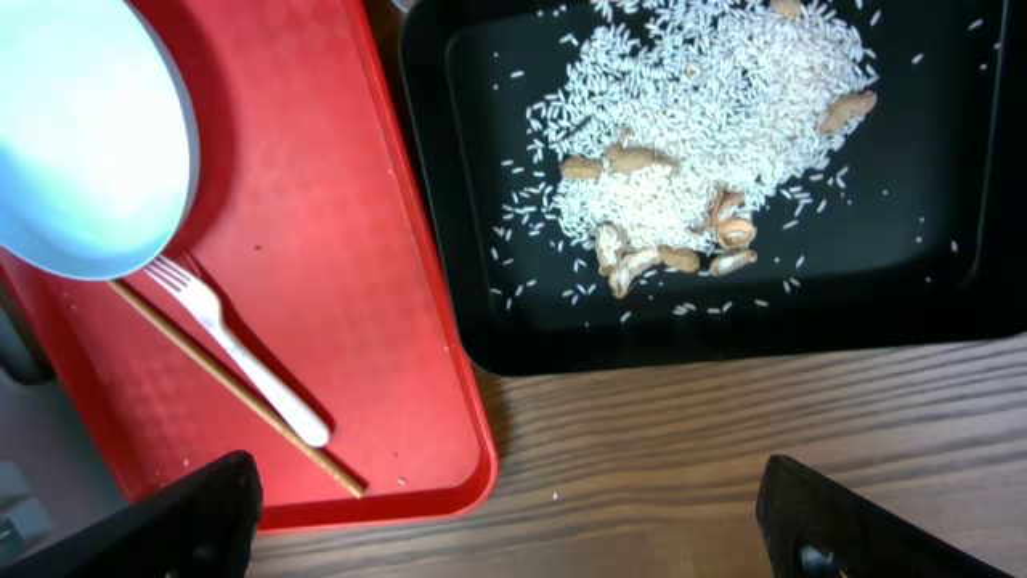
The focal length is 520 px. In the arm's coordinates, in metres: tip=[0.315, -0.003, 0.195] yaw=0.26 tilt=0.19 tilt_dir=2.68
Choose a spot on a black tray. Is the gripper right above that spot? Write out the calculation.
Black tray: pixel (933, 146)
Going straight down, the gripper lands at: (563, 242)
Offset right in the picture ≈ 0.170 m
Offset up in the picture ≈ 0.052 m
Picture right, in the arm's axes = (cos(yaw), sin(yaw)) = (cos(0.26), sin(0.26)) = (0.966, 0.257)
Picture up, in the arm's axes = (-sin(yaw), cos(yaw)) = (-0.257, 0.966)
Move = offset right × picture right + offset up × picture up = 0.170 × (0.966, 0.257) + 0.052 × (-0.257, 0.966) = (0.151, 0.094) m
Goal = tip + move = (0.315, -0.003) + (0.151, 0.094) = (0.466, 0.091) m
Length of the move = √(0.151² + 0.094²) = 0.178 m
Lined up (within 0.02 m)? 0.178 ≥ 0.02, so no
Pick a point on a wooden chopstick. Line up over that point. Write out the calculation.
Wooden chopstick: pixel (140, 305)
Going straight down, the gripper lands at: (563, 242)
Offset right in the picture ≈ -0.278 m
Offset up in the picture ≈ -0.053 m
Picture right, in the arm's axes = (cos(yaw), sin(yaw)) = (cos(0.26), sin(0.26)) = (0.966, 0.257)
Picture up, in the arm's axes = (-sin(yaw), cos(yaw)) = (-0.257, 0.966)
Move = offset right × picture right + offset up × picture up = -0.278 × (0.966, 0.257) + (-0.053) × (-0.257, 0.966) = (-0.255, -0.123) m
Goal = tip + move = (0.315, -0.003) + (-0.255, -0.123) = (0.060, -0.126) m
Length of the move = √((-0.255)² + (-0.123)²) = 0.283 m
Lined up already (within 0.02 m)? 0.283 ≥ 0.02, so no
